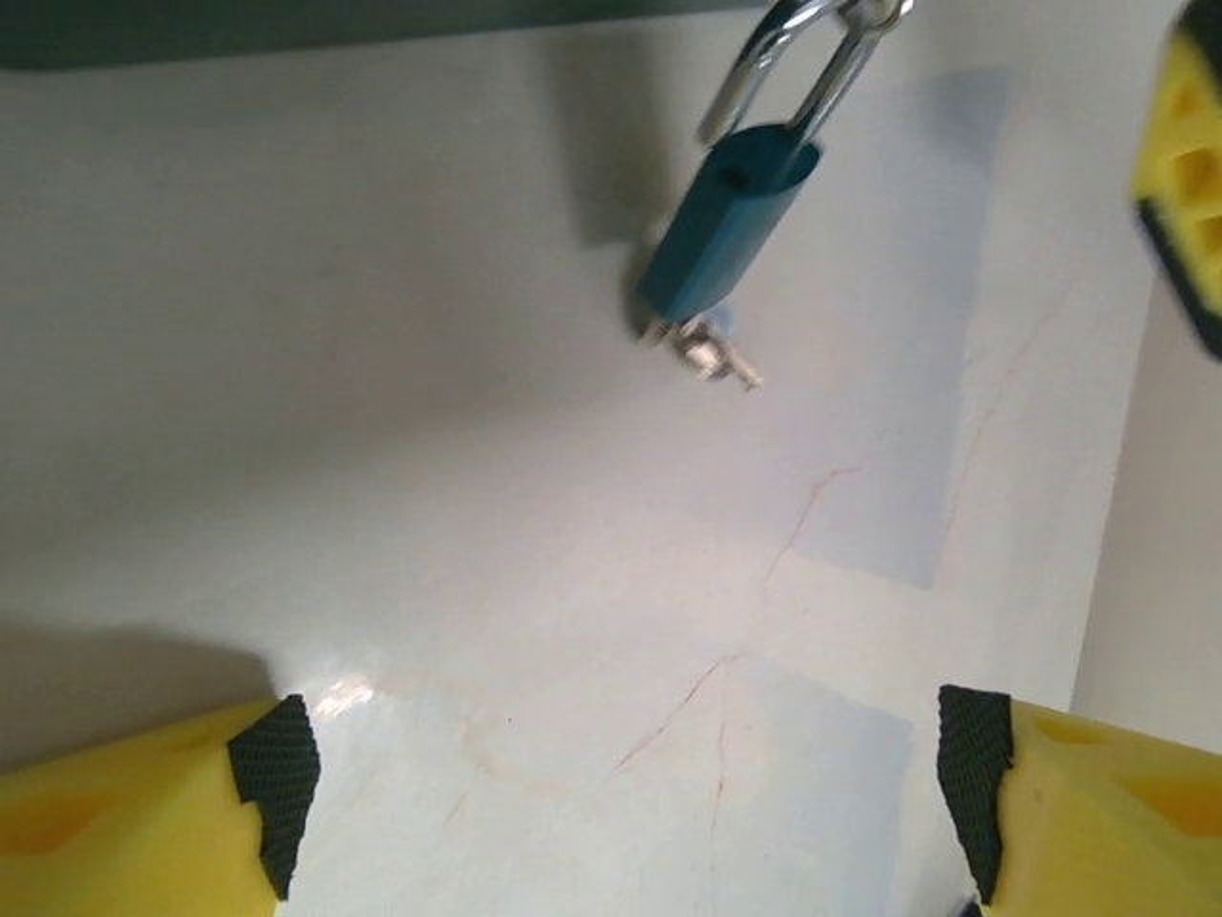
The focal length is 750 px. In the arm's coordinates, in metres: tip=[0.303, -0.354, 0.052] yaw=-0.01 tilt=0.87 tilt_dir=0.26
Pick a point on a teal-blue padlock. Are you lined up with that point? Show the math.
Teal-blue padlock: at (753, 172)
Spot straight below the gripper: (465, 654)
Offset right in the image ≈ 0.031 m
Offset up in the image ≈ 0.068 m
Image right, in the arm's axes = (cos(yaw), sin(yaw)) = (cos(-0.01), sin(-0.01)) = (1.000, -0.010)
Image up, in the arm's axes = (-sin(yaw), cos(yaw)) = (0.010, 1.000)
Move = offset right × image right + offset up × image up = 0.031 × (1.000, -0.010) + 0.068 × (0.010, 1.000) = (0.032, 0.068) m
Goal = tip + move = (0.303, -0.354) + (0.032, 0.068) = (0.335, -0.286) m
Distance to move = √(0.032² + 0.068²) = 0.075 m
Lined up (within 0.02 m)? 0.075 ≥ 0.02, so no
